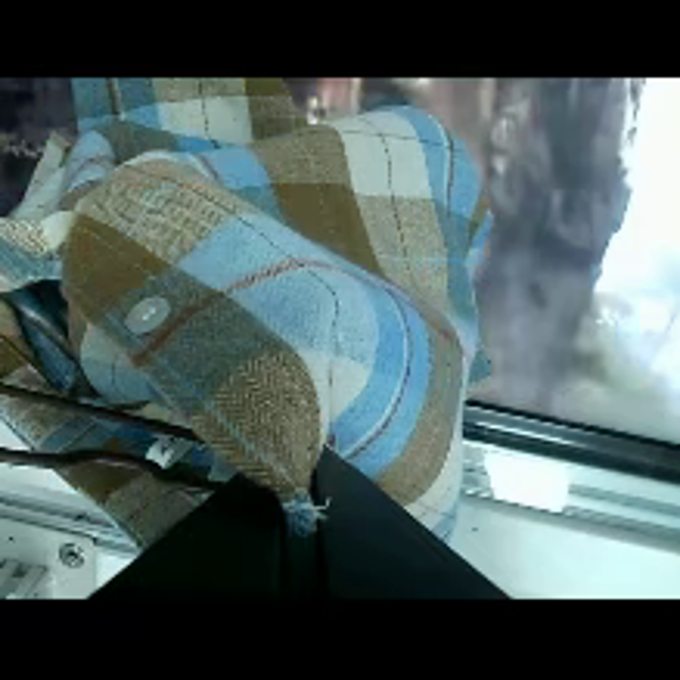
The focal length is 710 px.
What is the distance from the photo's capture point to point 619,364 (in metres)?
0.446

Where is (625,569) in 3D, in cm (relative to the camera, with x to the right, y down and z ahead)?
(19.5, 15.7, 49.4)

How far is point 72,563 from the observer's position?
53.8cm

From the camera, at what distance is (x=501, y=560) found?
1.642 feet

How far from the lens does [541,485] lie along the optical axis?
479mm

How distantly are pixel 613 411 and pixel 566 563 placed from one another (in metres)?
0.118

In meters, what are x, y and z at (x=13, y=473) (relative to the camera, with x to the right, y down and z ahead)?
(-0.244, 0.100, 0.516)

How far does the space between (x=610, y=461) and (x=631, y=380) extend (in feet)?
0.188

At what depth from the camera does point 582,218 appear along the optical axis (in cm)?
41.7

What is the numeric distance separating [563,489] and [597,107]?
238 mm

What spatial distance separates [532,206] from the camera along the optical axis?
41.6 cm

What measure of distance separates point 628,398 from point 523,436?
0.219 feet

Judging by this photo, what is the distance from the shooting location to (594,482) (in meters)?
0.475

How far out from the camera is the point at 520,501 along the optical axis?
1.590 feet

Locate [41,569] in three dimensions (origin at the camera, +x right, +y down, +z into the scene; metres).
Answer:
(-0.233, 0.180, 0.538)

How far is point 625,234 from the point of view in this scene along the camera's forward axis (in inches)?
16.46

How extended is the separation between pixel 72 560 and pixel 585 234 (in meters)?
0.434

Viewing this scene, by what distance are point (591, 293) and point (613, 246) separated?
0.029m
